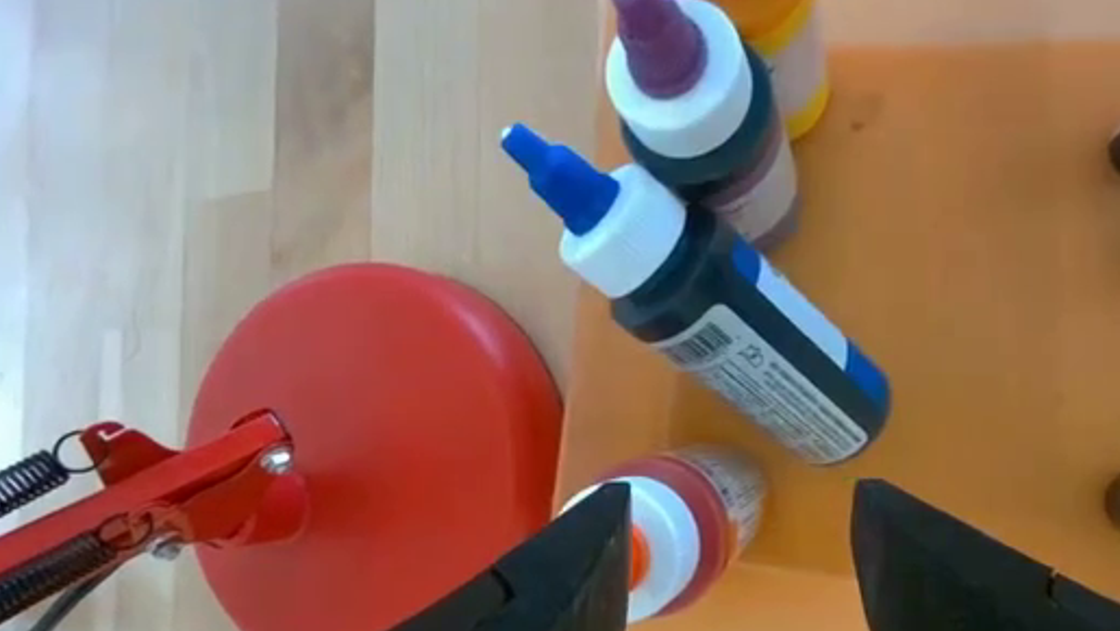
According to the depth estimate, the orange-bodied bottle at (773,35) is 161 millimetres from the camera.
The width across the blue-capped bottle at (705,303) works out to 32 millimetres.
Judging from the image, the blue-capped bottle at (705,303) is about 116 millimetres long.
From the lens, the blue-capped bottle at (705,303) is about 155 millimetres away.
